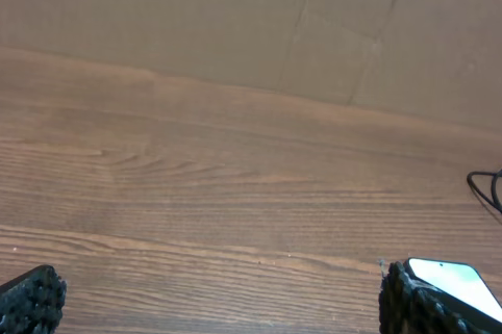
the phone horizontal side vs hand: right
camera range to the phone: 13 inches
